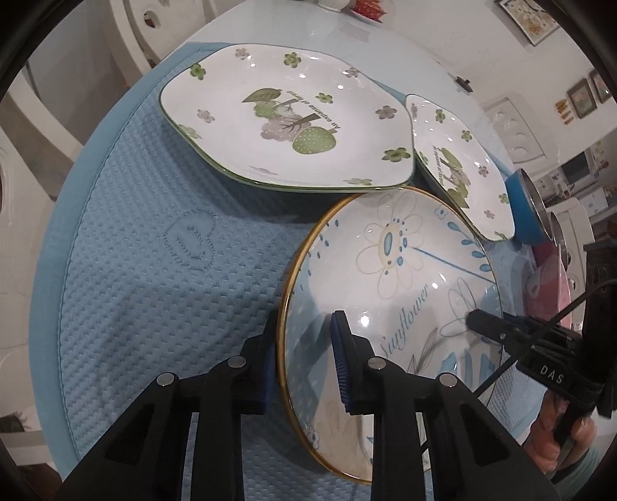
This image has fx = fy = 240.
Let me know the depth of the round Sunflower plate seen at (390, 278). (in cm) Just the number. 14.5
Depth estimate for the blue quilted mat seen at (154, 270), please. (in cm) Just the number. 10.5
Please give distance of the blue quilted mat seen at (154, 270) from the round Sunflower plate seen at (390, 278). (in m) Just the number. 0.138
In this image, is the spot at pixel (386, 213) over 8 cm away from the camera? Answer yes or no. yes
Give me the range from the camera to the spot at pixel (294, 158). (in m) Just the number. 0.149
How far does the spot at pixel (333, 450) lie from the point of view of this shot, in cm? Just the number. 9.1
